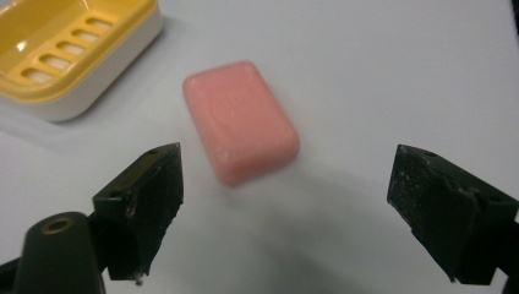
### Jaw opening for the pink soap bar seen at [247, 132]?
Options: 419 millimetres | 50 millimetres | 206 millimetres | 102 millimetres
50 millimetres

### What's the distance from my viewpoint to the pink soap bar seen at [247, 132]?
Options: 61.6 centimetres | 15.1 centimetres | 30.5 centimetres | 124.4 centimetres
15.1 centimetres

